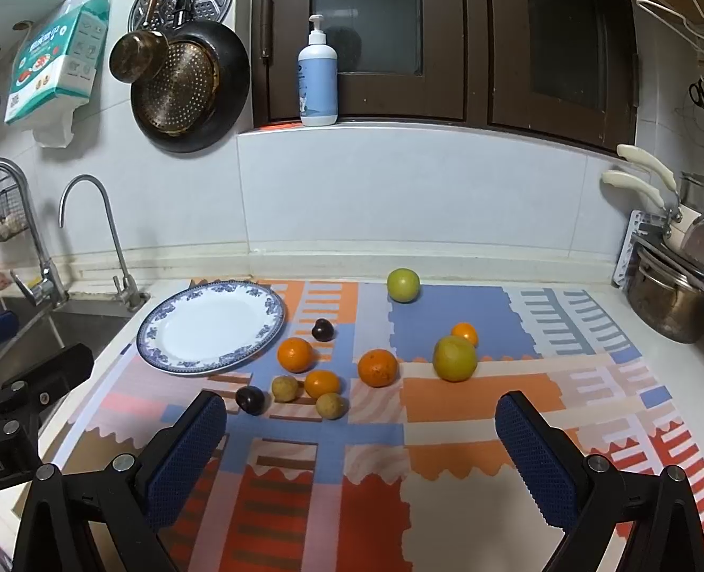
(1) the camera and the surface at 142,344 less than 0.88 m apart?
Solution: yes
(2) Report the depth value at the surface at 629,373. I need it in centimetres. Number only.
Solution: 30.9
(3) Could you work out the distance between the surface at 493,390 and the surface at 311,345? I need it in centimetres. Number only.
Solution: 22.1
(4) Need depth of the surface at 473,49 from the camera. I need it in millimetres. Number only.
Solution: 420
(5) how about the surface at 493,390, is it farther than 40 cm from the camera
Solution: no
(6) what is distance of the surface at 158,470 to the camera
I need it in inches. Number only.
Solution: 2.4
